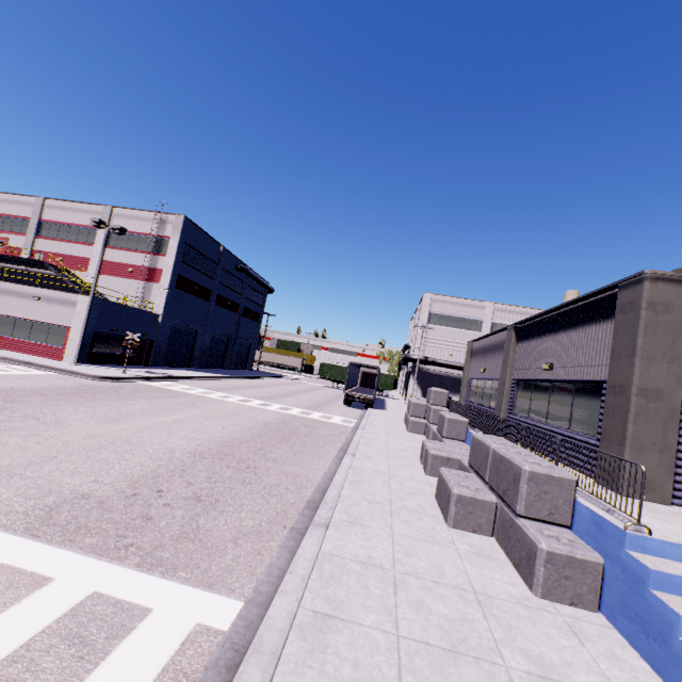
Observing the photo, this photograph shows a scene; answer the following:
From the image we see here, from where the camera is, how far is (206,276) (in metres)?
39.0

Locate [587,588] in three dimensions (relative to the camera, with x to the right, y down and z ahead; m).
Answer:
(3.89, 3.91, 5.38)

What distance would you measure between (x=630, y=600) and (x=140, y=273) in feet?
126

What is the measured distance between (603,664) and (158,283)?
1452 inches

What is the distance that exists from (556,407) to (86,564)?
41.4 ft

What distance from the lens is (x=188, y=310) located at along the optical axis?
1444 inches

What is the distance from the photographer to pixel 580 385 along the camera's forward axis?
402 inches

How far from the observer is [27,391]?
561 inches

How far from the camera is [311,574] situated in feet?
16.4

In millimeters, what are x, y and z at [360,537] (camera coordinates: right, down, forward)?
(369, 3676, 6375)

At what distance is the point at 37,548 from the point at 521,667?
6.56 metres

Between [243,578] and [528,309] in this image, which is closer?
[243,578]

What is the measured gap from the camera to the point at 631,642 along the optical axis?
470 centimetres

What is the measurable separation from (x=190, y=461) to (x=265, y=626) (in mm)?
6533

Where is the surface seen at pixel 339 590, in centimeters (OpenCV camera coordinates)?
(-2, 348, 474)

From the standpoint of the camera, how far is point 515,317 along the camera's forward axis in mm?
44031

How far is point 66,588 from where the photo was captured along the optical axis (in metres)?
4.25

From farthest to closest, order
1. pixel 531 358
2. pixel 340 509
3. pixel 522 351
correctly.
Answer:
pixel 522 351, pixel 531 358, pixel 340 509

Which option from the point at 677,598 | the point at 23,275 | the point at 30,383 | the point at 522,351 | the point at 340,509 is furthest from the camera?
the point at 23,275

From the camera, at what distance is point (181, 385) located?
24.9 m

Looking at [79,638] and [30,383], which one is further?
[30,383]

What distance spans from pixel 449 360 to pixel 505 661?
4229cm

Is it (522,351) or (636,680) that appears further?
(522,351)
